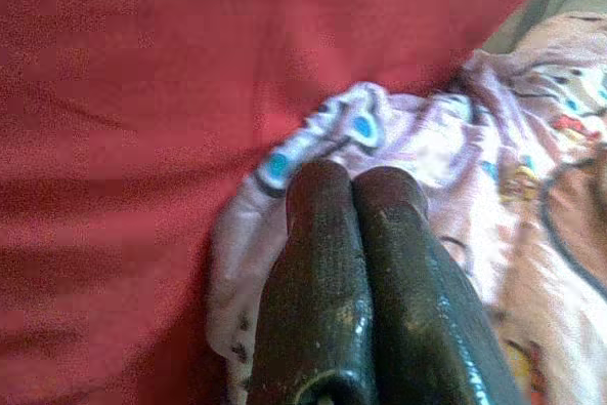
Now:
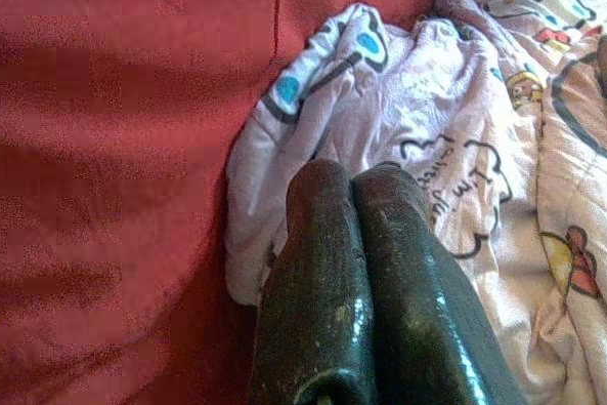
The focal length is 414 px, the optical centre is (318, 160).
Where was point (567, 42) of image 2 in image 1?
[581, 132]
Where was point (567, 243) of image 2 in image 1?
[527, 357]
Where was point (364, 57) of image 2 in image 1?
[355, 142]
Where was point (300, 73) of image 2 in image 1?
[290, 150]
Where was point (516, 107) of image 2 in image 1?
[505, 202]
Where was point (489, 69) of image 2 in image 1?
[481, 162]
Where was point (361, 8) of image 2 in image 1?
[365, 88]
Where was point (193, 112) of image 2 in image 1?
[166, 200]
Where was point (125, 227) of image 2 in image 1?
[94, 293]
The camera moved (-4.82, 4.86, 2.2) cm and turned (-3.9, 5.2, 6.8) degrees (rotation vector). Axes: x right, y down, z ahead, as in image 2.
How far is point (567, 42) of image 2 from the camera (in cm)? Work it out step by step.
Same point in image 1: (581, 132)
Lens distortion: small
Without the rotation = (581, 132) rotated by (3.9, -5.2, -6.8) degrees = (527, 78)
Parallax in x = 527 - 567 = -40 px
Pixels from centre = 527 - 318 = 209 px
Depth = (focal length · move right - pixels from centre · move ahead) / parallax = (414 · (-4.82) - 209 · 2.2) / (-40) = (-1995.48 - 459.8) / (-40) = -2455.28 / (-40) = 61.4 cm
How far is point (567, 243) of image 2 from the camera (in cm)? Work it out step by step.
Same point in image 1: (527, 357)
Lens distortion: small
Without the rotation = (527, 357) rotated by (3.9, -5.2, -6.8) degrees = (495, 294)
Parallax in x = 495 - 567 = -72 px
Pixels from centre = 495 - 318 = 177 px
Depth = (focal length · move right - pixels from centre · move ahead) / parallax = (414 · (-4.82) - 177 · 2.2) / (-72) = (-1995.48 - 389.4) / (-72) = -2384.88 / (-72) = 33.1 cm
